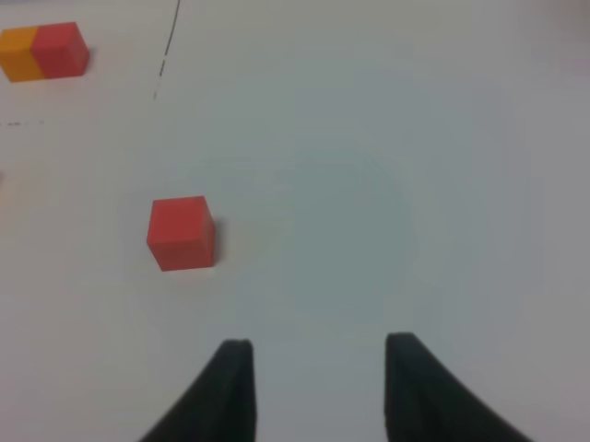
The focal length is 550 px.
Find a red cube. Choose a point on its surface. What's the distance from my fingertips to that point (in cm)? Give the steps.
Where the fingertips would meet: at (314, 366), depth ≈ 12.0 cm
Red cube: at (182, 232), depth ≈ 37.9 cm
Ahead = object depth − fingertip depth = 37.9 − 12.0 = 25.9 cm
Right of the fingertips ≈ -8.0 cm
Down from the fingertips ≈ -2.5 cm
Distance = √(ahead² + right² + down²) = √(25.9² + (-8.0)² + (-2.5)²) = 27.2 cm
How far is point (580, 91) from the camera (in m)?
0.495
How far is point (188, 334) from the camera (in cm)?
37.4
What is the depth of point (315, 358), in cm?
35.5
